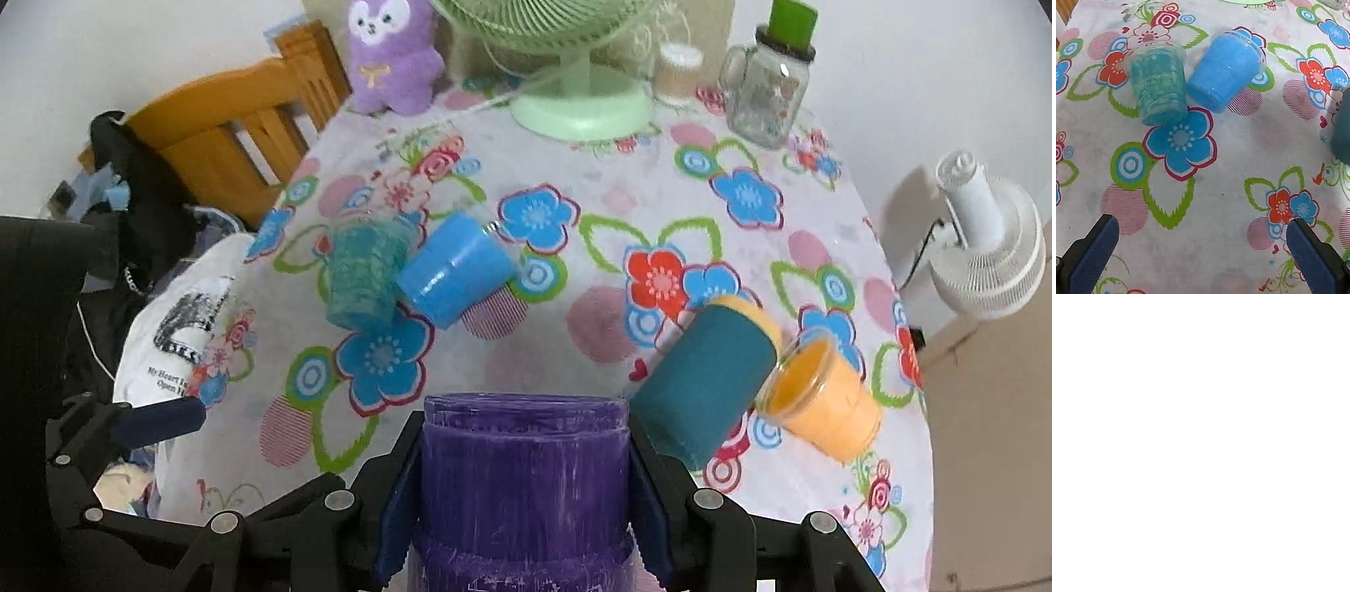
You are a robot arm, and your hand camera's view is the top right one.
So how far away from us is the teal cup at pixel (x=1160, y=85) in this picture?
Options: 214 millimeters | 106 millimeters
214 millimeters

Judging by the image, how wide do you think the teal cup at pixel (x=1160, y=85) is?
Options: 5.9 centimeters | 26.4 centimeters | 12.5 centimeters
5.9 centimeters

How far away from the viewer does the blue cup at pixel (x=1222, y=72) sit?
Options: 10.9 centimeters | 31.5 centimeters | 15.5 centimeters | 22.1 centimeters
22.1 centimeters

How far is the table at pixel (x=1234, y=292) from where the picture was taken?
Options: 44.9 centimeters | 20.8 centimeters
20.8 centimeters

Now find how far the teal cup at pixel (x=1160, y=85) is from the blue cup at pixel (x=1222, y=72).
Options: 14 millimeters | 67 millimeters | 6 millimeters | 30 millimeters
67 millimeters

